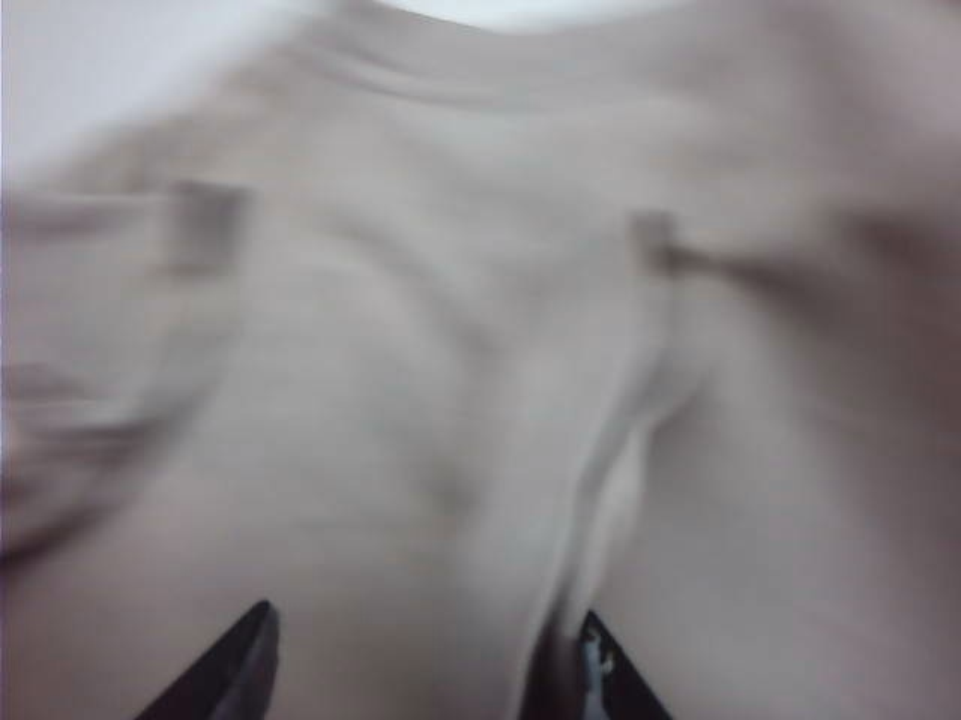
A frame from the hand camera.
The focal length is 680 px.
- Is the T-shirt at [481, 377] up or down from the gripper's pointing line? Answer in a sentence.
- To aim directly at the T-shirt at [481, 377], the end effector must shift, in its own frame, down.
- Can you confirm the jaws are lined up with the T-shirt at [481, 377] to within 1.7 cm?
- No.
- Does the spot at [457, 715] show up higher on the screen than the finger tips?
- No.
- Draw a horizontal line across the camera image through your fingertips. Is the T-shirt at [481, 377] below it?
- No.
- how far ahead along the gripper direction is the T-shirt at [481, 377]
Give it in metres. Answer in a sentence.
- For the fingertips to be even with the T-shirt at [481, 377], the arm must advance 0.11 m.
